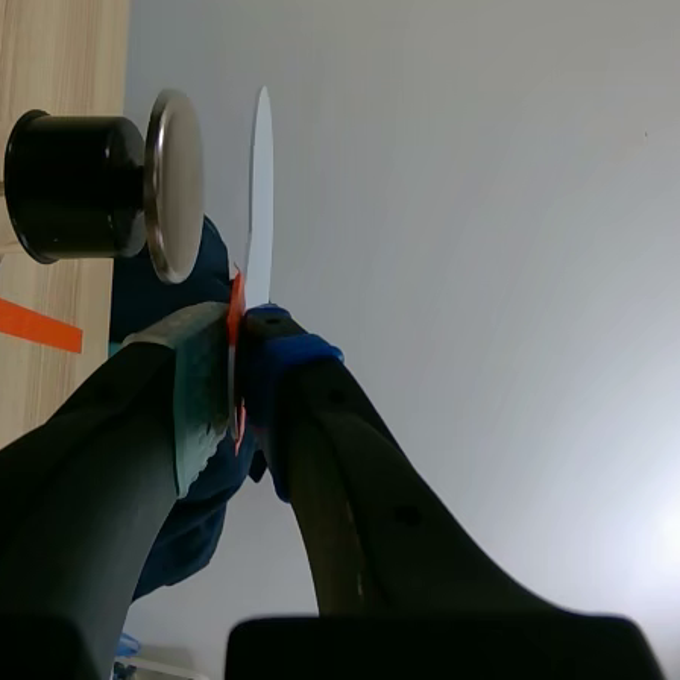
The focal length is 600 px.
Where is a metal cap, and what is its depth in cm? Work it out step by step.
Location: (173, 184)
Edges: (174, 90), (174, 283)
Span in the image = 283 - 90 = 193 px
Real span ≈ 4.8 cm
Depth = focal length × real span / span in the image = 600 × 4.8 / 193 = 14.9 cm
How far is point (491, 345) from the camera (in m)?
1.157
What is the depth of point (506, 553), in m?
1.504
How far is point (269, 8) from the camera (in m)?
0.888
